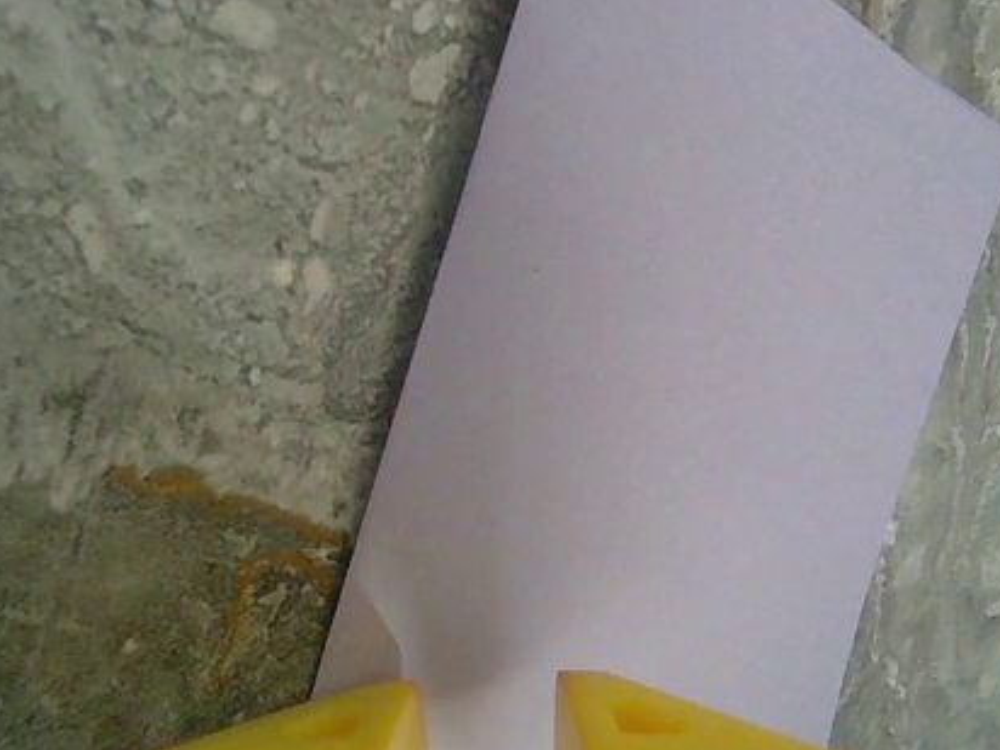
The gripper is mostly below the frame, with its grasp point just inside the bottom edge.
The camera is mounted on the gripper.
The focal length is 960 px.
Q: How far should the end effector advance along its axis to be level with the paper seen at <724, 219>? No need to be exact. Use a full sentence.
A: The fingertips would draw level with the paper seen at <724, 219> after a forward move of 3 centimeters.
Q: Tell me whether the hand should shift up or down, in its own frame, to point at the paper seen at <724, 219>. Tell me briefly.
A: Move up.
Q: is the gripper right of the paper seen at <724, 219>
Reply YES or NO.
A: NO
